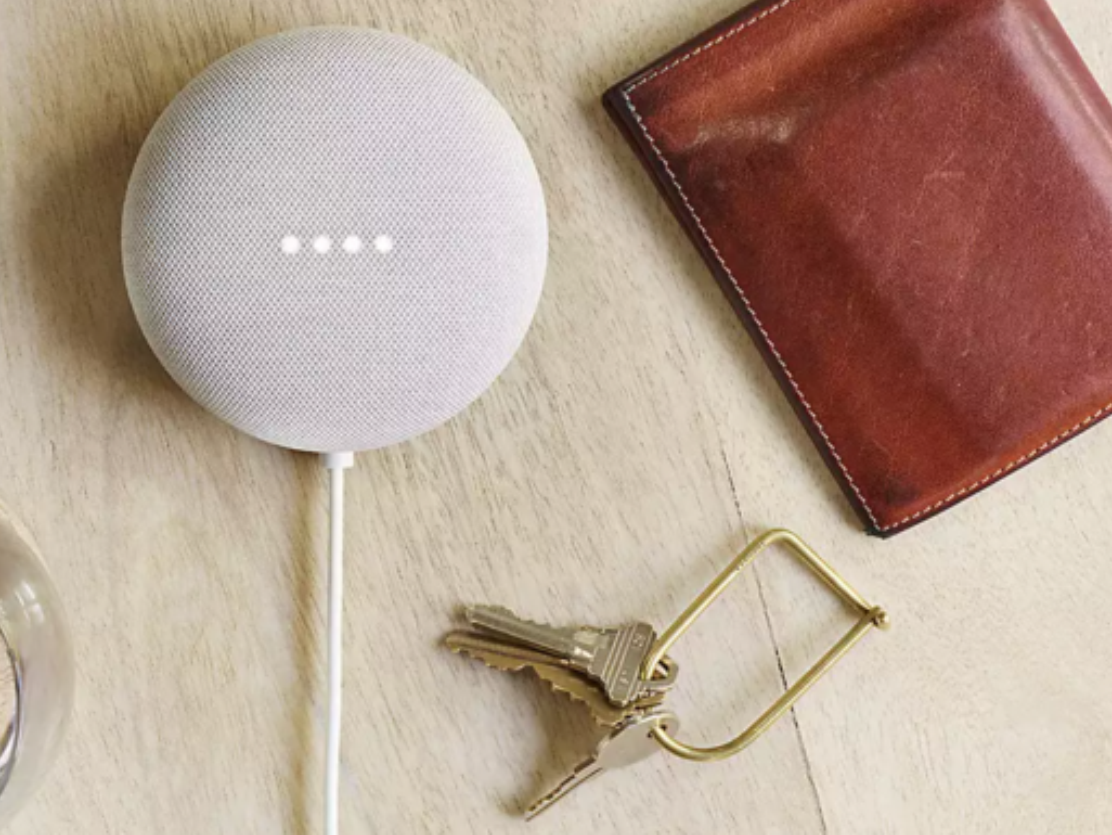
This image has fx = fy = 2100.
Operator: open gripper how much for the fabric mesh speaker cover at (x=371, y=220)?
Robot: 96 mm
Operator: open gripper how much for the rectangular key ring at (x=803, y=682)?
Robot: 35 mm
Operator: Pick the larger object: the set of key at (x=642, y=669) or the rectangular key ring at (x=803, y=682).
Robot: The set of key
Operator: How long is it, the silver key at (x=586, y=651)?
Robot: 53 mm
